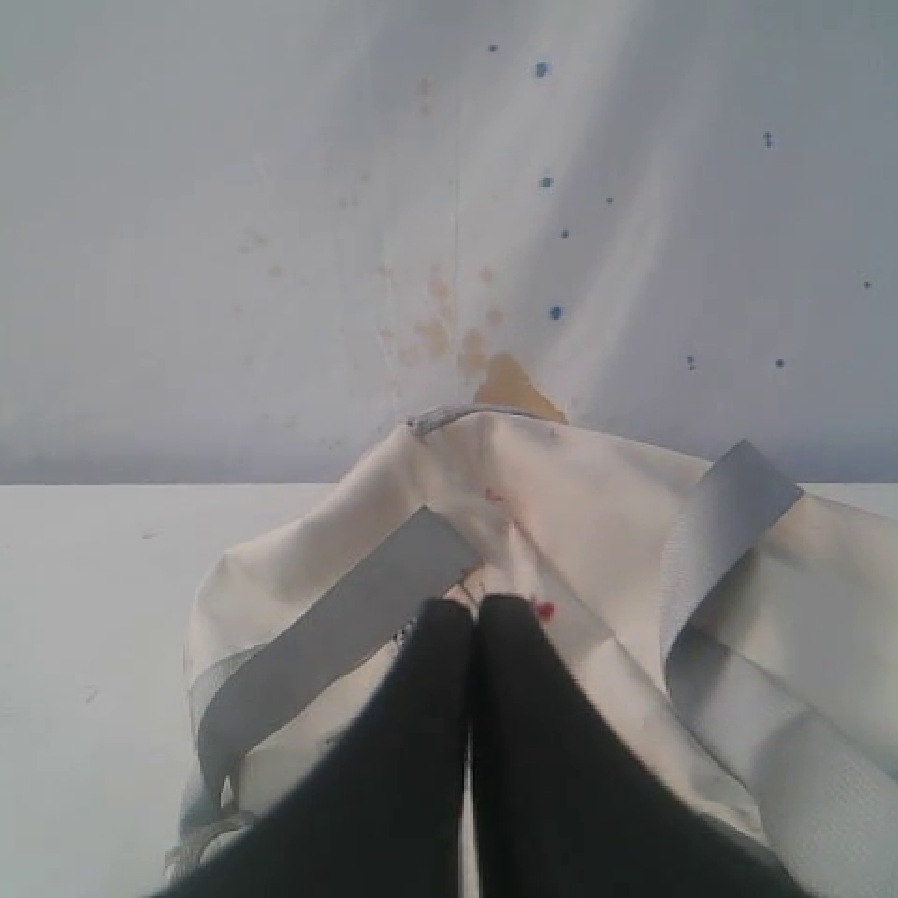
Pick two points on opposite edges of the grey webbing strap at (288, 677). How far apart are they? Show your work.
Physical size ~ 15.7 cm
Edge pixels: (198, 764), (448, 524)
Size in pixels = sqrt((448 - 198)**2 + (764 - 524)**2) = 347 px
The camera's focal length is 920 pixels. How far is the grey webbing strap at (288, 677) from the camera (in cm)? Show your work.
Distance = focal length * physical size / size in pixels = 920 * 15.7 / 347 = 41.6 cm
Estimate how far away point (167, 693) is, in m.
0.51
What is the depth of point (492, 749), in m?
0.09
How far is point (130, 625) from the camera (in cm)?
57.9
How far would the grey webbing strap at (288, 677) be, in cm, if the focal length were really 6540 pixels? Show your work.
Distance = focal length * physical size / size in pixels = 6540 * 15.7 / 347 = 295.9 cm
